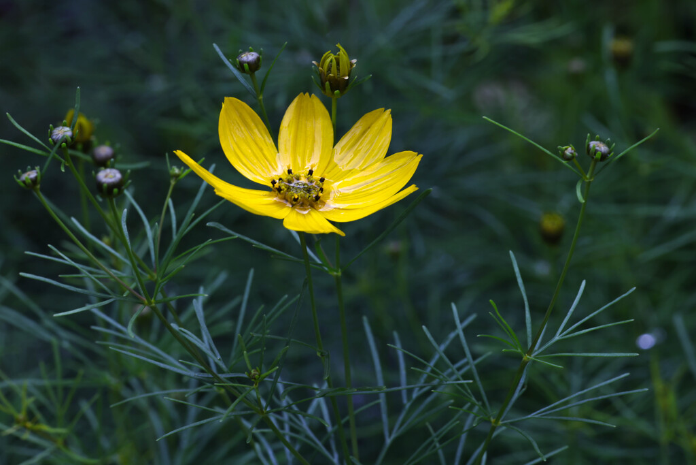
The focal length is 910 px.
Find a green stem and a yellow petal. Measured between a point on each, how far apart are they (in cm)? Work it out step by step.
Green stem: at (346, 355), depth ≈ 17.3 cm
Yellow petal: at (239, 193), depth ≈ 18.3 cm
Offset across the image ≈ 3.8 cm
Depth offset = 18.3 - 17.3 = 1.0 cm
Total distance = √(offset across the image² + depth offset²) = √(3.8² + 1.0²) = 3.9 cm
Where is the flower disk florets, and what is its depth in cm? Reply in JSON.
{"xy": [299, 188], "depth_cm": 19.4}
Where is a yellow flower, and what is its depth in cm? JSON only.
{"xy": [310, 165], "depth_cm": 19.8}
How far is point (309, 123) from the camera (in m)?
0.196
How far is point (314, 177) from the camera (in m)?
0.197
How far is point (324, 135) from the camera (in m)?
0.197
